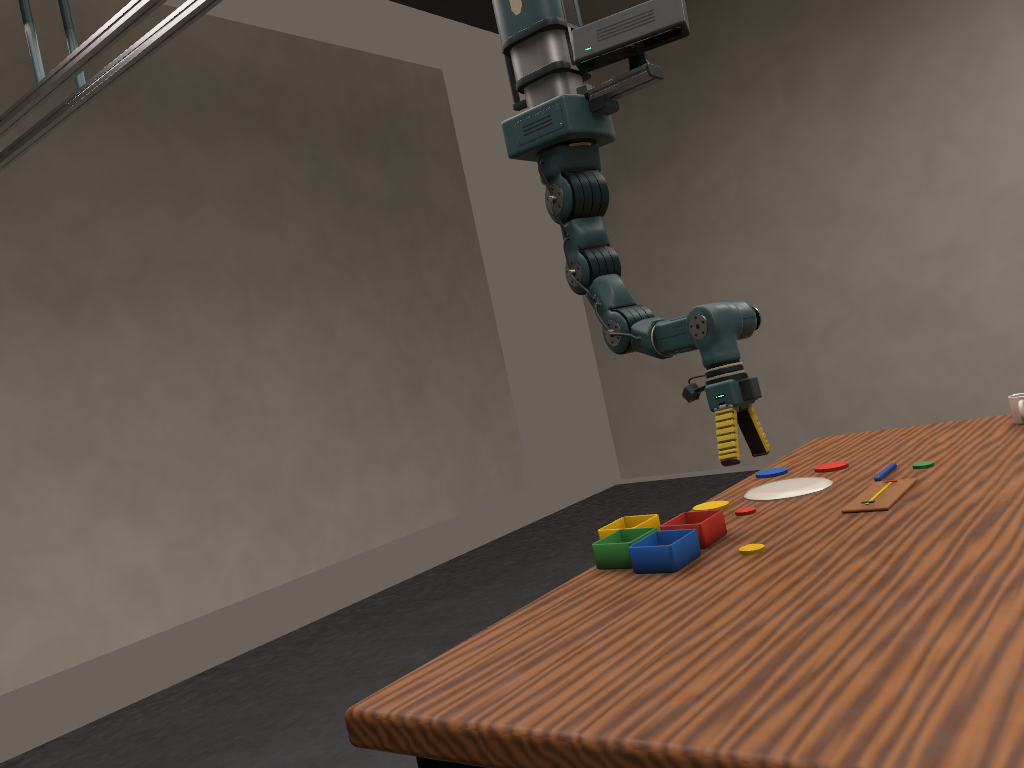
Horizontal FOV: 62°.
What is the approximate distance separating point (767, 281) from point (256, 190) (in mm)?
4143

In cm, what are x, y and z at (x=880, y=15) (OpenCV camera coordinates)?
(265.2, -265.2, 613.8)

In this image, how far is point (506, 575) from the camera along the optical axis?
16.694 feet

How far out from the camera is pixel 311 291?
6.987 metres

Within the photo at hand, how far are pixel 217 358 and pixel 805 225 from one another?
15.025 ft

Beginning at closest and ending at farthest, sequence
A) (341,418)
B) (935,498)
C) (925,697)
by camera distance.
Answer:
(925,697), (935,498), (341,418)

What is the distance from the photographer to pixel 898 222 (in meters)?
6.251

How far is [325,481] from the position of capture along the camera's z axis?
6.788m

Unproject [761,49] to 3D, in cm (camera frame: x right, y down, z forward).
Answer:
(195.3, -261.9, 667.6)

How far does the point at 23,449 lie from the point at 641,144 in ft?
17.283

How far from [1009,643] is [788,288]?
630.2 cm

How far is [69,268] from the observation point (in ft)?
17.971

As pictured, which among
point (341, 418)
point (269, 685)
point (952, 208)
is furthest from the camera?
point (341, 418)

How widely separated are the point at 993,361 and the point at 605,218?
10.970ft

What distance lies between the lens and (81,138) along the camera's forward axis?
5.679 m

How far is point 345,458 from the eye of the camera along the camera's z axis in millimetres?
6983

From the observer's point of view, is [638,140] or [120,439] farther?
[638,140]

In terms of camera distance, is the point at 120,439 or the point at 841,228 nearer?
the point at 120,439

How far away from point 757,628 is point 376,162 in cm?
735.5

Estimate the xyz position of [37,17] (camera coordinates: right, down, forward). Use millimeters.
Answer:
(-3104, -2398, 5579)

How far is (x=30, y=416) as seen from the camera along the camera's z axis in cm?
515.1

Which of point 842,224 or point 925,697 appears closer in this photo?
point 925,697

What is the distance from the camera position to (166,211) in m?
6.080
